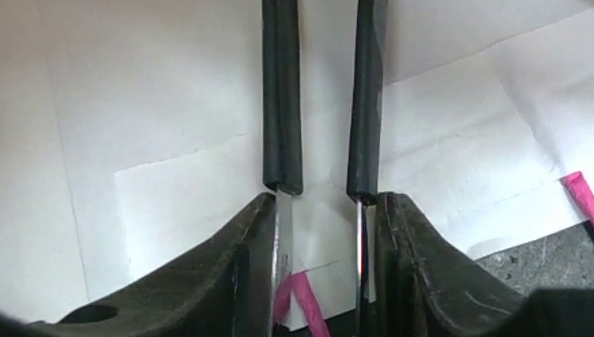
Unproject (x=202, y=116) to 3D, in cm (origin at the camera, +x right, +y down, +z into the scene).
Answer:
(-2.7, -1.5, 17.3)

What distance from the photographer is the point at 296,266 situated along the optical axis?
6.13 inches

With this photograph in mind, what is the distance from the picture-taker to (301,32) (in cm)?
17.2

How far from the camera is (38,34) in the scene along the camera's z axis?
19.3cm

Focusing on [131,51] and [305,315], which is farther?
[131,51]

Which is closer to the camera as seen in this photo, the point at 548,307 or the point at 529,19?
the point at 548,307

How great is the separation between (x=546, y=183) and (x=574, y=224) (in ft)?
0.040

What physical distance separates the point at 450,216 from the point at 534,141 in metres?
0.030

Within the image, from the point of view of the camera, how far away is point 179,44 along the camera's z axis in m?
0.181

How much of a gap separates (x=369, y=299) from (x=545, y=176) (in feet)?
0.180

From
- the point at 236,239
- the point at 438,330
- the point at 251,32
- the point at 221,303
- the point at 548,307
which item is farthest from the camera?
the point at 251,32

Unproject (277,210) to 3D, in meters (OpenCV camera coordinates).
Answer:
(-0.005, 0.011, 0.153)

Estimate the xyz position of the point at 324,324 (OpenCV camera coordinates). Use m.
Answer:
(0.007, 0.039, 0.151)

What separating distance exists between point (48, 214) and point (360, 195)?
9.0cm

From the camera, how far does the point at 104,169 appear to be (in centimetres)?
17.6

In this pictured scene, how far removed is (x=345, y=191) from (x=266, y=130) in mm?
27

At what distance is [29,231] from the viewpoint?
0.579 feet

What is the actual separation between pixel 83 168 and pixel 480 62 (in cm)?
11.7

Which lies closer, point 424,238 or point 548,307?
point 548,307

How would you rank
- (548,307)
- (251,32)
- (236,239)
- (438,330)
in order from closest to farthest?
(548,307)
(438,330)
(236,239)
(251,32)

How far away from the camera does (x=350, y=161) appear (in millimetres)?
155

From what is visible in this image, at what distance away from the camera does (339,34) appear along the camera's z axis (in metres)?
0.169

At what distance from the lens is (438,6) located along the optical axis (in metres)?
0.164
